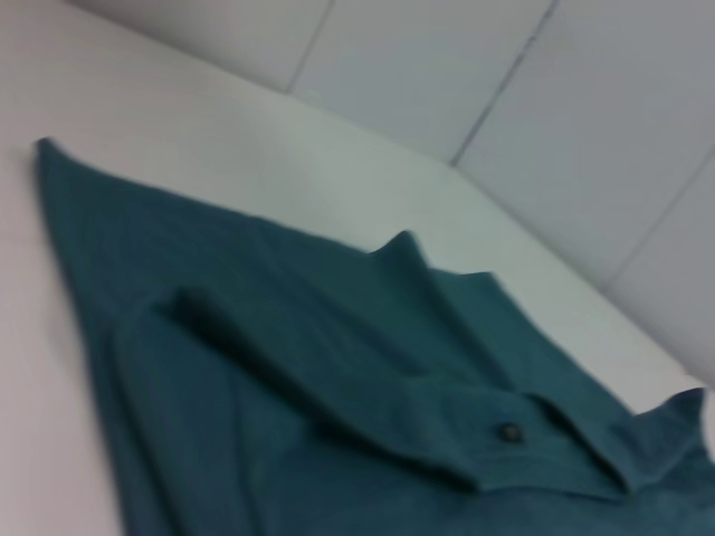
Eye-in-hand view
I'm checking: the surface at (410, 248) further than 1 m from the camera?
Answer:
No
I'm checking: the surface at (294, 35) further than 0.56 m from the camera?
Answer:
Yes
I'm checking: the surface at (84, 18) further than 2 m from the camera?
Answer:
No
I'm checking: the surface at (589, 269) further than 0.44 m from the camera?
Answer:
Yes
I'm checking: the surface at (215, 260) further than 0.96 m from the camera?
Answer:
No
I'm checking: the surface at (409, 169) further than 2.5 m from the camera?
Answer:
No
